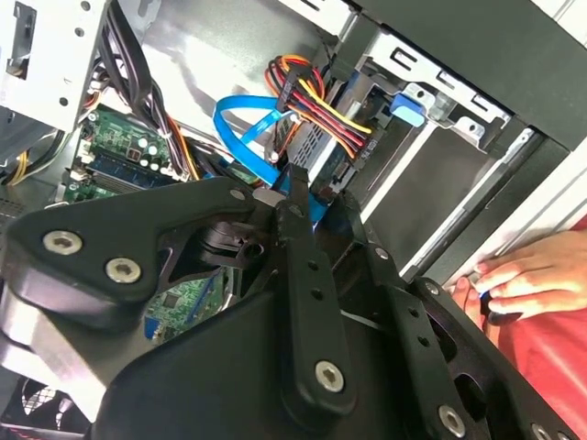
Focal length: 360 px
Q1. I need to know which is nearer the camera, pixel (103, 292) or pixel (167, 156). Use a full sentence.
A1. From the camera's viewpoint, the closer of pixel (103, 292) and pixel (167, 156) is pixel (103, 292).

Q2. I need to know which is nearer the camera, pixel (27, 247) or pixel (502, 101). Use a full sentence.
A2. From the camera's viewpoint, the closer of pixel (27, 247) and pixel (502, 101) is pixel (27, 247).

Q3. I need to know which is nearer the camera, pixel (465, 300) or pixel (273, 390). Use a full sentence.
A3. From the camera's viewpoint, the closer of pixel (465, 300) and pixel (273, 390) is pixel (273, 390).

Q4. What depth would a depth sensor at the camera report for pixel (557, 349)? Use a full sentence.
A4. The camera sees pixel (557, 349) at a depth of 497 millimeters.

Q5. how far apart pixel (557, 349) and pixel (27, 247)
Tell me briefly.
A5. Straight-line distance, pixel (557, 349) to pixel (27, 247): 624 millimeters.

Q6. need distance pixel (502, 101) to pixel (167, 156)
Use a full sentence.
A6. The distance of pixel (502, 101) from pixel (167, 156) is about 261 millimeters.

